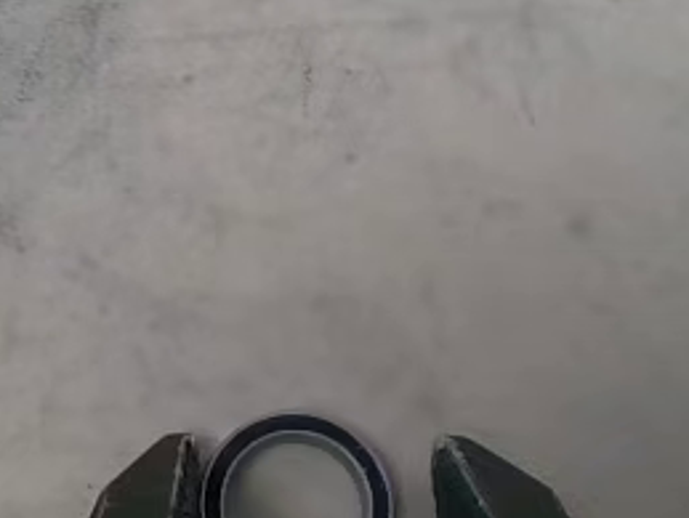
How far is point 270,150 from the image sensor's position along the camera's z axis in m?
0.12

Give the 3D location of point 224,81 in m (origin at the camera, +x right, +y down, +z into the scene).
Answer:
(-0.015, -0.021, 0.126)

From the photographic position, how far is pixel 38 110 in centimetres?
12.1

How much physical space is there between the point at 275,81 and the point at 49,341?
0.04 metres

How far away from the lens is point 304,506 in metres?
0.11

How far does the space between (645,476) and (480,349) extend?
21 mm

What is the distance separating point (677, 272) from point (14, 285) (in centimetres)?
7.4

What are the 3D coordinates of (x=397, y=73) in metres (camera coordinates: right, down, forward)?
(0.006, -0.022, 0.130)

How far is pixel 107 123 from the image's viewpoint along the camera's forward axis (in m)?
0.12

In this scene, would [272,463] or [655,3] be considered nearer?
[272,463]

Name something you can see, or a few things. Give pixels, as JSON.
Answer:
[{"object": "small dark ring", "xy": [299, 511]}]

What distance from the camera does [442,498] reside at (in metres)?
0.09

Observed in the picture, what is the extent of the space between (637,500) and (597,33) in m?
0.06

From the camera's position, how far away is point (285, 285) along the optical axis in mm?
116

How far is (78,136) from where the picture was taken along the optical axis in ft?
0.39

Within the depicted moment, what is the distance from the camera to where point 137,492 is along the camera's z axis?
8.3 cm
